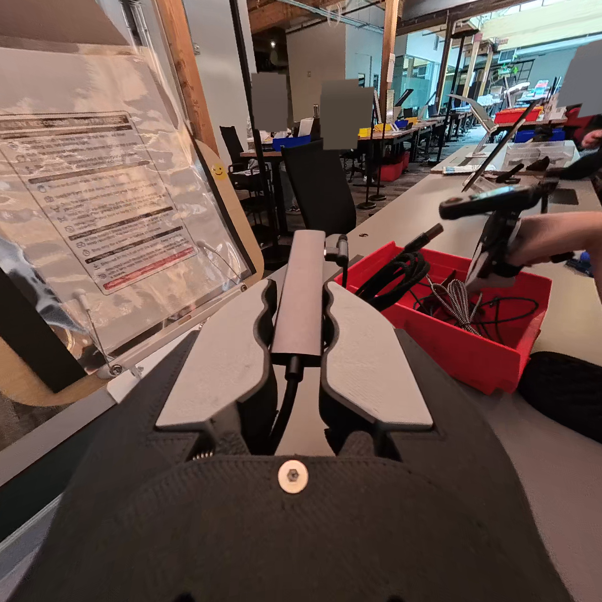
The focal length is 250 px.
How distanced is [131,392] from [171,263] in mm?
302

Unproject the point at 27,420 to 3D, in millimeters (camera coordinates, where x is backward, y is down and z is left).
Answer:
(-1229, 582, 1330)

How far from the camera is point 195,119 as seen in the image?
2472mm

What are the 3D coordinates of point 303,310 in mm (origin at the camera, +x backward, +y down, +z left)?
(-118, 5, -1)

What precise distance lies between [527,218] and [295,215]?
322.4cm

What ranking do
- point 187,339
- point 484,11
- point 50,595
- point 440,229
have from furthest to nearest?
point 484,11
point 440,229
point 187,339
point 50,595

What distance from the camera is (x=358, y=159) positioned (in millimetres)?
4604

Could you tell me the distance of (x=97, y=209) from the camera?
280 mm

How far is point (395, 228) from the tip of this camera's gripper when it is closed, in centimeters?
96.3

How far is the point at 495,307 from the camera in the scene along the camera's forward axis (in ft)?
1.55

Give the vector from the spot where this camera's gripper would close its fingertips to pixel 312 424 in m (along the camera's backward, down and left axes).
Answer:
(-0.210, 0.182, -0.017)

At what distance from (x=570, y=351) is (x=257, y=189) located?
97.69 inches

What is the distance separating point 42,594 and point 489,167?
7.053 feet

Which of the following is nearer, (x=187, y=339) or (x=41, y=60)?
(x=187, y=339)

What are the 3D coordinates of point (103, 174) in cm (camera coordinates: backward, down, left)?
(-28.3, -14.2, 22.1)

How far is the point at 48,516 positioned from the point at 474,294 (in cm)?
63.7

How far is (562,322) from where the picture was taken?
0.47m

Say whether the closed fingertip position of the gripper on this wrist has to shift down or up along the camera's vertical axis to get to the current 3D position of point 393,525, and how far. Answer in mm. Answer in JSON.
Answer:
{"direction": "down", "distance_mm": 48}

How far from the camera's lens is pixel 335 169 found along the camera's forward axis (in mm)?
1175

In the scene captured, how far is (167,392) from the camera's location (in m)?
0.07

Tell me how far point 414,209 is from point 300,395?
1085 millimetres

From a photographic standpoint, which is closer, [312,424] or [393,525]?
[393,525]

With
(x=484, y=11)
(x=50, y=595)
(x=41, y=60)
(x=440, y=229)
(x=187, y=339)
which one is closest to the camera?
(x=50, y=595)

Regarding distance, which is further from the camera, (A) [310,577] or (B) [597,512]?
(B) [597,512]

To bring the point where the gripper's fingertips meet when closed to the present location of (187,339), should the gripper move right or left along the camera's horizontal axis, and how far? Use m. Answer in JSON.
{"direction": "left", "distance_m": 0.040}

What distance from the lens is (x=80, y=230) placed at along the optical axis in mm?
270

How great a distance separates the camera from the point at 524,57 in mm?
4692
